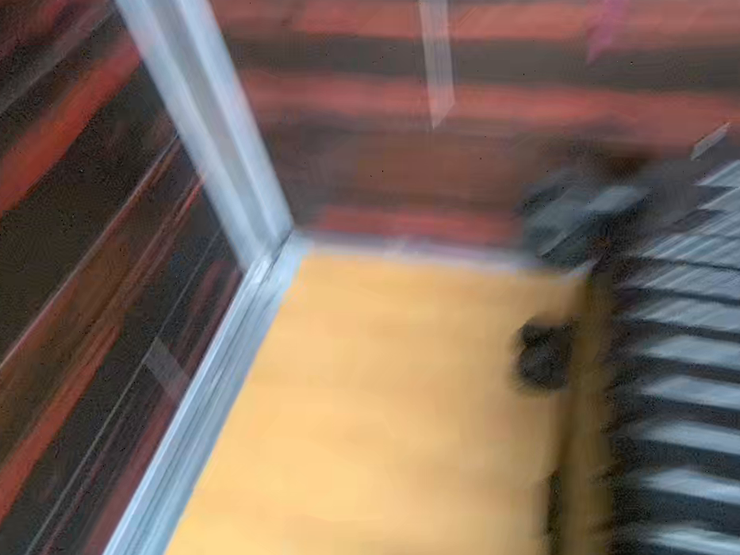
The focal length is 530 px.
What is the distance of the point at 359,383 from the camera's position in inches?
19.40

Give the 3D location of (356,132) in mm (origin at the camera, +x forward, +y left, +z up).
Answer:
(527, 10, 131)

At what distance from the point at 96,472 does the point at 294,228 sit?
0.32m

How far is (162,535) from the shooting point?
436mm

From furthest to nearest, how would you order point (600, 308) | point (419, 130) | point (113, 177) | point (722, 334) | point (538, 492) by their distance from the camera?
point (419, 130) > point (113, 177) > point (538, 492) > point (600, 308) > point (722, 334)

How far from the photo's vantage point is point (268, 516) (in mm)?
430

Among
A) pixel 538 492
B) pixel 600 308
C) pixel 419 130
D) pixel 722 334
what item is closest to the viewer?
pixel 722 334

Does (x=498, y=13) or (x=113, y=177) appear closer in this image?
(x=498, y=13)

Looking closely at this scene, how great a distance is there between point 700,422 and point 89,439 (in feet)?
1.45

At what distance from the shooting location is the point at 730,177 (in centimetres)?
30.7

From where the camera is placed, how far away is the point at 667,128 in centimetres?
43.0

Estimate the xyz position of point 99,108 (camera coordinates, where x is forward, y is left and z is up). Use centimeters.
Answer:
(44.0, 20.7, 12.2)

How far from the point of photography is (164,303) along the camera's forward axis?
1.716 feet

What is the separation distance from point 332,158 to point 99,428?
1.033ft

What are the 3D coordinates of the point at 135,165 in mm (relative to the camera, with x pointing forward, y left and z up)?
(479, 197, 88)

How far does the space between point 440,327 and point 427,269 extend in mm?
72

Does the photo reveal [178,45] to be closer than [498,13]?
No

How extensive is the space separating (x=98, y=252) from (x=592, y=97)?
1.375ft

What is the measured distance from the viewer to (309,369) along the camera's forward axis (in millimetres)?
511

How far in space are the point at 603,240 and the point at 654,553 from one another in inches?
6.61

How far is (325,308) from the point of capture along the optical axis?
1.813 ft

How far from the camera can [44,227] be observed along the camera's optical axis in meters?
0.41

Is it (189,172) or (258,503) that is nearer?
(258,503)
